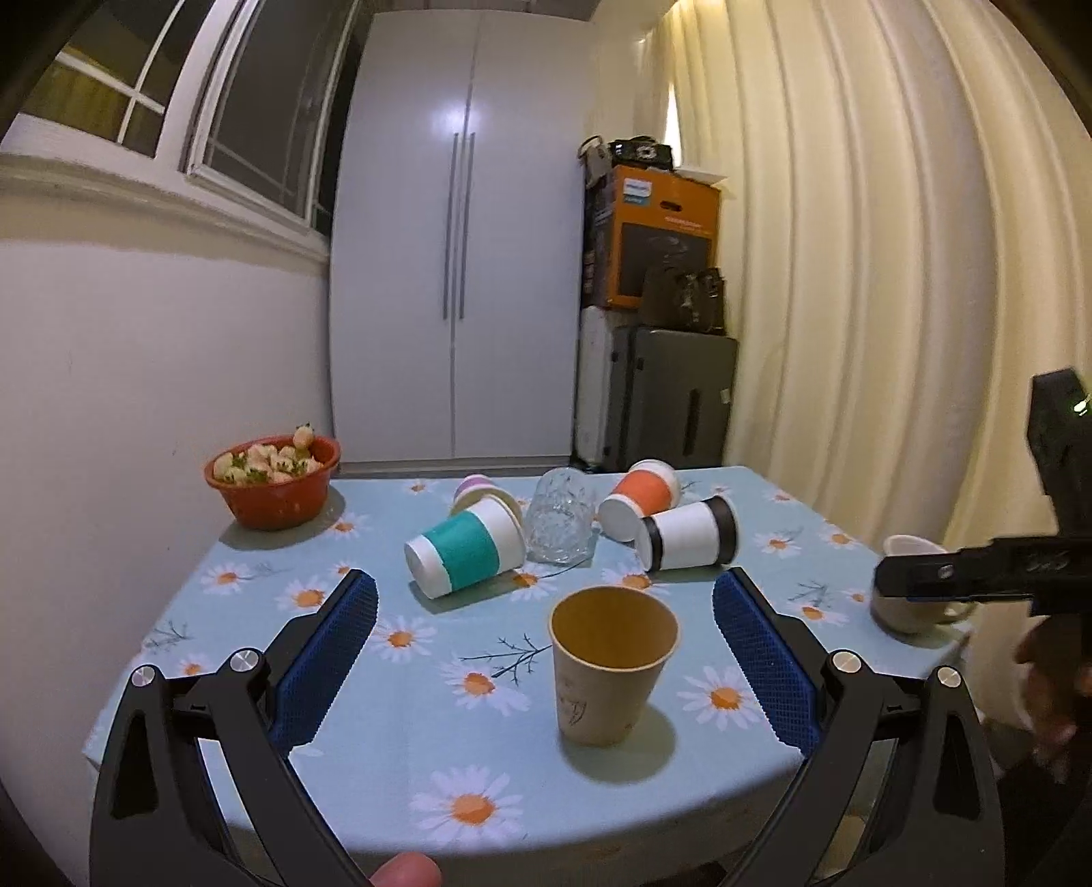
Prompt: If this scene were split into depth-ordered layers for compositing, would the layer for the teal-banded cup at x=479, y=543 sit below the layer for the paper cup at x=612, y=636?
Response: yes

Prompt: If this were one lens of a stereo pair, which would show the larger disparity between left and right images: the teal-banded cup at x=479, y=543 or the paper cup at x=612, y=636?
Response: the paper cup

